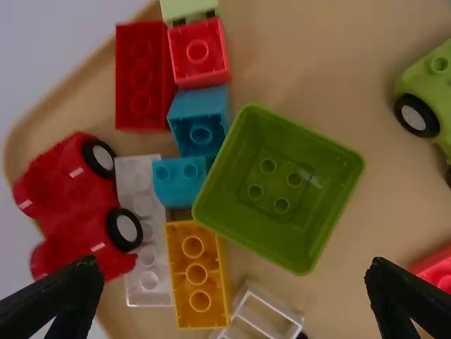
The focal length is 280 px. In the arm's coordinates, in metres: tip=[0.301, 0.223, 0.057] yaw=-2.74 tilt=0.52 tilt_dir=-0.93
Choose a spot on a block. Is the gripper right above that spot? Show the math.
Block: at (279, 185)
Going straight down, the gripper lands at: (243, 246)
Gap right in the picture ≈ 0.018 m
Gap up in the picture ≈ 0.029 m
Picture right, in the arm's axes = (cos(yaw), sin(yaw)) = (cos(-2.74), sin(-2.74)) = (-0.920, -0.391)
Picture up, in the arm's axes = (-sin(yaw), cos(yaw)) = (0.391, -0.920)
Move = gap right * picture right + gap up * picture up = 0.018 * (-0.920, -0.391) + 0.029 * (0.391, -0.920) = (-0.005, -0.034) m
Goal = tip + move = (0.301, 0.223) + (-0.005, -0.034) = (0.296, 0.189) m
Length of the move = sqrt((-0.005)^2 + (-0.034)^2) = 0.034 m
Lined up (within 0.02 m)? 0.034 >= 0.02, so no
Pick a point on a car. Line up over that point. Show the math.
Car: at (421, 107)
Going straight down, the gripper lands at: (243, 246)
Gap right in the picture ≈ 0.093 m
Gap up in the picture ≈ 0.070 m
Picture right, in the arm's axes = (cos(yaw), sin(yaw)) = (cos(-2.74), sin(-2.74)) = (-0.920, -0.391)
Picture up, in the arm's axes = (-sin(yaw), cos(yaw)) = (0.391, -0.920)
Move = gap right * picture right + gap up * picture up = 0.093 * (-0.920, -0.391) + 0.070 * (0.391, -0.920) = (-0.058, -0.101) m
Goal = tip + move = (0.301, 0.223) + (-0.058, -0.101) = (0.243, 0.122) m
Length of the move = sqrt((-0.058)^2 + (-0.101)^2) = 0.116 m
Lined up already (within 0.02 m)? 0.116 >= 0.02, so no
